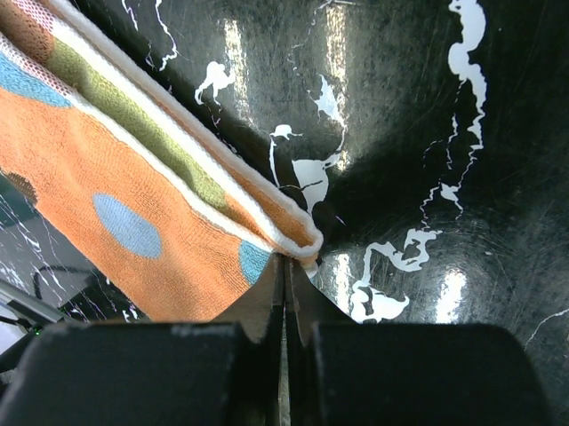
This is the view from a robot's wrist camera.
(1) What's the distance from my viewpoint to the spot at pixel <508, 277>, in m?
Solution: Approximately 0.109 meters
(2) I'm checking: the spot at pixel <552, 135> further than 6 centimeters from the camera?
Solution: Yes
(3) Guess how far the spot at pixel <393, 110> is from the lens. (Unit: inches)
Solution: Approximately 3.8 inches
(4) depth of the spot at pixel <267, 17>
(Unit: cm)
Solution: Approximately 10.0 centimeters
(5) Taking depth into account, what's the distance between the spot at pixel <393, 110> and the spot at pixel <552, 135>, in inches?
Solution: Approximately 1.5 inches
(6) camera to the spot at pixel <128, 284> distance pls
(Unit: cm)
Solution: Approximately 21.5 centimeters
